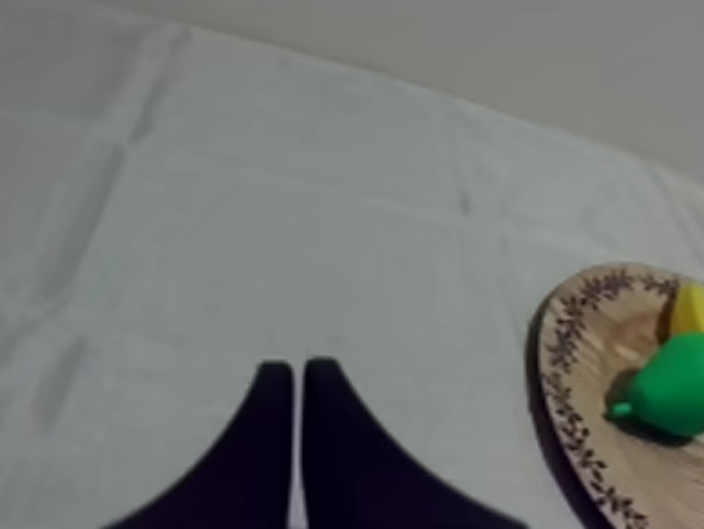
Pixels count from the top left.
Given point x=695, y=156 and the pear at x=679, y=384, return the one closer to the camera.

The closer one is the pear at x=679, y=384.

Answer this for the image: point x=113, y=307 closer to the camera than point x=386, y=8?

Yes.

Point x=444, y=69 closer than point x=312, y=189?

No.

